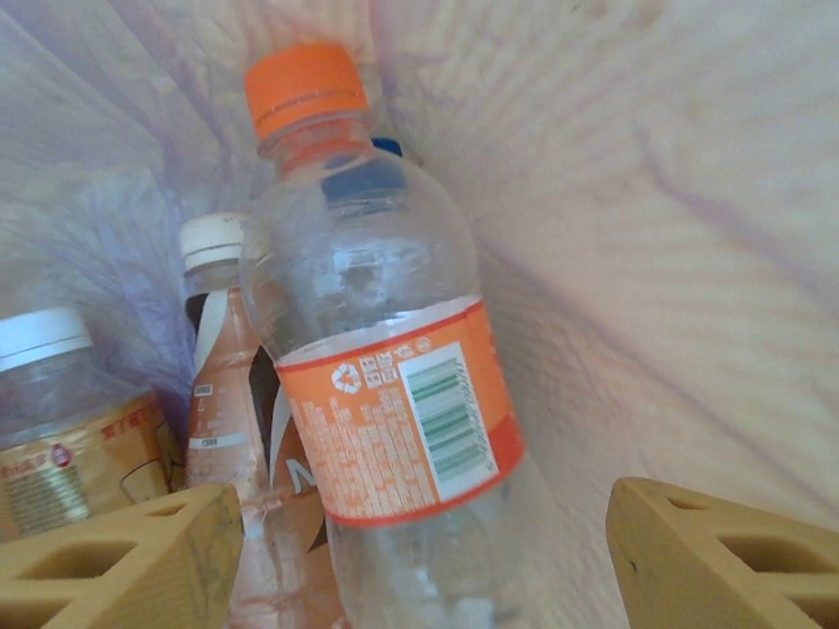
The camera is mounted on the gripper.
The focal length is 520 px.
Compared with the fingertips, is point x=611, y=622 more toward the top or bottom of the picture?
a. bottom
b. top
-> a
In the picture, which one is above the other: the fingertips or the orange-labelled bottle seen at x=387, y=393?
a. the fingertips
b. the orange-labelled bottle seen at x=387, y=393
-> b
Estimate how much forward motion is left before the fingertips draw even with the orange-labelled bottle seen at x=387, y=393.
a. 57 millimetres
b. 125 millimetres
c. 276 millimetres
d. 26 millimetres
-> d
